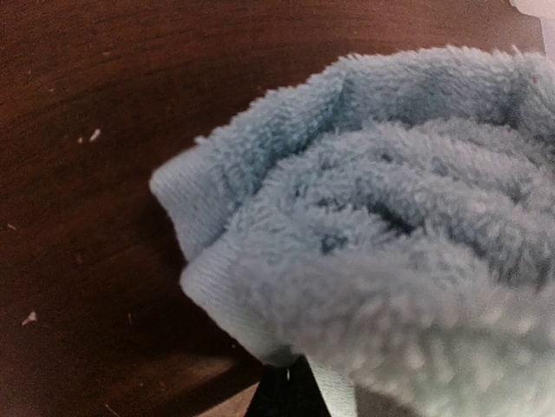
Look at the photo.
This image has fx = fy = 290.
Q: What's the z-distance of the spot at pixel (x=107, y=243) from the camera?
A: The camera is 2.3 inches from the spot at pixel (x=107, y=243).
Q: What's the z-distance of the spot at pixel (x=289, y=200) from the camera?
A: The camera is 2.6 inches from the spot at pixel (x=289, y=200).
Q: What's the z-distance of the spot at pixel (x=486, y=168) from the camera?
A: The camera is 2.4 inches from the spot at pixel (x=486, y=168).
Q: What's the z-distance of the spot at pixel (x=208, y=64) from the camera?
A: The camera is 2.5 inches from the spot at pixel (x=208, y=64).
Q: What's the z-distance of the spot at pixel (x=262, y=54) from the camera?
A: The camera is 2.7 inches from the spot at pixel (x=262, y=54).
